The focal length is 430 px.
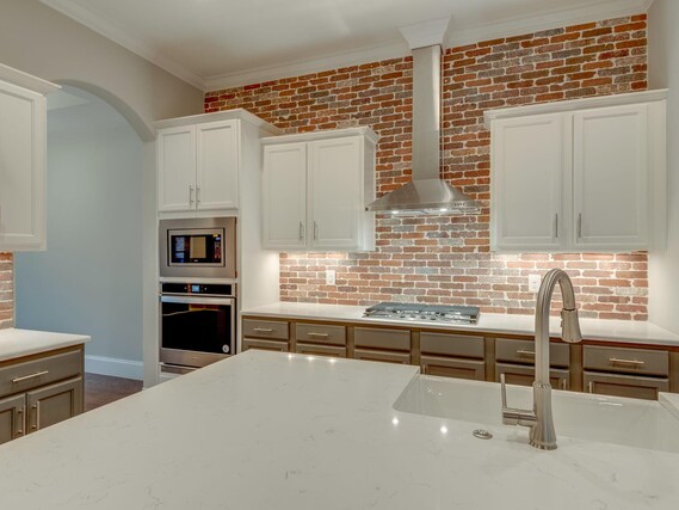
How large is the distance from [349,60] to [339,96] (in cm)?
32

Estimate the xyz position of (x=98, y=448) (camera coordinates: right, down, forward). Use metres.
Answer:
(-0.58, 0.46, 1.02)

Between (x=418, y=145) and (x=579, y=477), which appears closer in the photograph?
(x=579, y=477)

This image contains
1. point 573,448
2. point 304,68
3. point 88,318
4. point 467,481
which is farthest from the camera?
point 88,318

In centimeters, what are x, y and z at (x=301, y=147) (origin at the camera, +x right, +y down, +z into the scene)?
(-33, -93, 372)

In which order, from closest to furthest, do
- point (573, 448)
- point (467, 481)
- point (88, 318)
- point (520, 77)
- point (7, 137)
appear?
point (467, 481), point (573, 448), point (7, 137), point (520, 77), point (88, 318)

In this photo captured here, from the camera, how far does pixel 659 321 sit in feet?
9.50

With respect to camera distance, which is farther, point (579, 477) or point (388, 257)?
point (388, 257)

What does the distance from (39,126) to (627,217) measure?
375 cm

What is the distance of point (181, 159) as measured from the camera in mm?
3773

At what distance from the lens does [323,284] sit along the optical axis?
405cm

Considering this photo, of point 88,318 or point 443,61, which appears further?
point 88,318

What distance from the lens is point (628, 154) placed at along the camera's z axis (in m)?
2.81

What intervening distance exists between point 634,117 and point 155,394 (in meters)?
3.18

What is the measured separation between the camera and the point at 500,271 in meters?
3.46

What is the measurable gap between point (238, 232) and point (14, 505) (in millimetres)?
2890

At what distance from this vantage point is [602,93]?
323 cm

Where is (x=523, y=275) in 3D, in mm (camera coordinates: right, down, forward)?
(1444, 160, 3386)

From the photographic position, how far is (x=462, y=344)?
2928mm

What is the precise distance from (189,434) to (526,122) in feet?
9.64

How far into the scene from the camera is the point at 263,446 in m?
1.03

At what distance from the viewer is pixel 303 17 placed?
334 centimetres

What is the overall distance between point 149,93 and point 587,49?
3.64m
